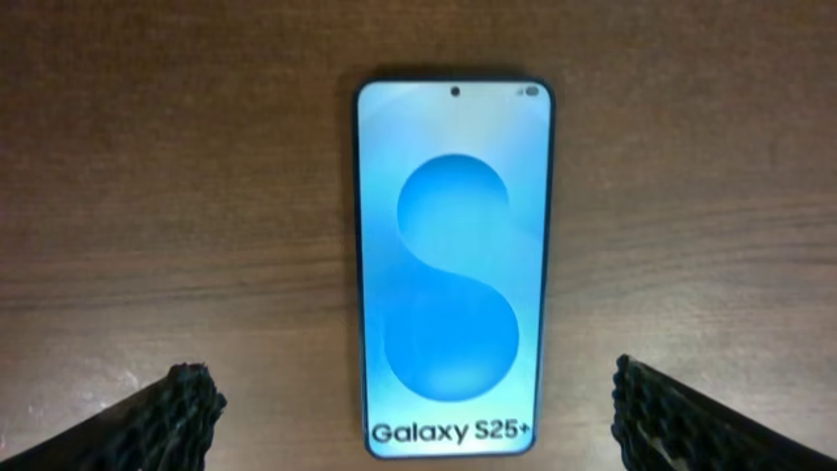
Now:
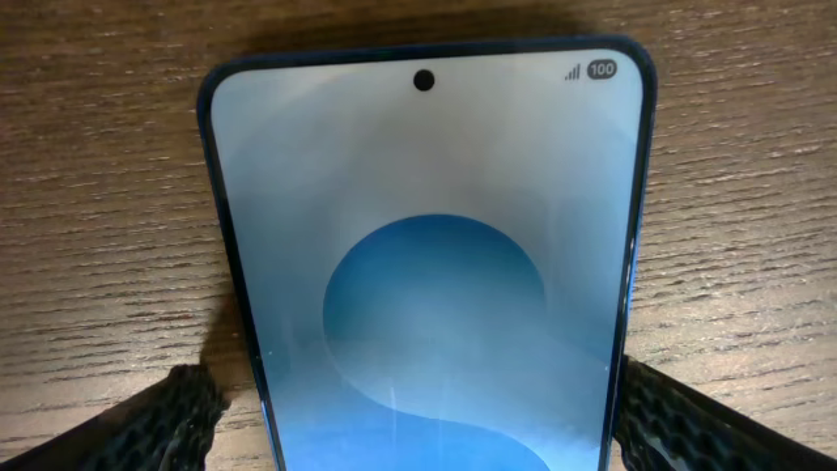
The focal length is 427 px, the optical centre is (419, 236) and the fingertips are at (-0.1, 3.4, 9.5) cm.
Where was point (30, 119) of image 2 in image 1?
[263, 103]
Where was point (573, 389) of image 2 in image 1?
[525, 257]
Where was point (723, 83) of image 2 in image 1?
[590, 106]
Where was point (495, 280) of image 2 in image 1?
[486, 191]
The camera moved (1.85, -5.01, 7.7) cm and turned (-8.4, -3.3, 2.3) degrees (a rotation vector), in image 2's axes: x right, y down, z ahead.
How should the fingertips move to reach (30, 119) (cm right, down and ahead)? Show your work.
Same point in image 1: (263, 103)
Lens distortion: small
Without the rotation = (263, 103) rotated by (8.4, 3.3, -2.3) degrees = (276, 40)
Disparity in x = 276 - 30 = 246 px
Pixels from centre = 276 - 419 = -143 px
Depth = (focal length · move right - pixels from centre · move ahead) / disparity = (427 · 1.85 - (-143) · 7.7) / 246 = (789.95 - (-1101.1)) / 246 = 1891.05 / 246 = 7.7 cm
Right of the camera = (x - centre x) · depth / focal length = (30 - 419) · 7.7 / 427 = -7.0 cm
Down from the camera = (y - centre y) · depth / focal length = (119 - 236) · 7.7 / 427 = -2.1 cm
From the fingertips = (right, down, depth) - fingertips = (-7.0, -2.1, 7.7) - (-0.1, 3.4, 9.5) = (-6.9, -5.5, -1.8) cm
Between the fingers? no
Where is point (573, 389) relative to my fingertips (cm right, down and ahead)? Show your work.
Same point in image 1: (525, 257)
Lens distortion: small
Without the rotation = (525, 257) rotated by (8.4, 3.3, -2.3) degrees = (552, 189)
Disparity in y = 189 - 389 = -200 px
Pixels from centre = 189 - 236 = -47 px
Depth = (focal length · move down - pixels from centre · move ahead) / disparity = (427 · (-5.01) - (-47) · 7.7) / (-200) = (-2139.27 - (-361.9)) / (-200) = -1777.37 / (-200) = 8.9 cm
Right of the camera = (x - centre x) · depth / focal length = (573 - 419) · 8.9 / 427 = 3.2 cm
Down from the camera = (y - centre y) · depth / focal length = (389 - 236) · 8.9 / 427 = 3.2 cm
From the fingertips = (right, down, depth) - fingertips = (3.2, 3.2, 8.9) - (-0.1, 3.4, 9.5) = (3.3, -0.2, -0.6) cm
Between the fingers? maybe
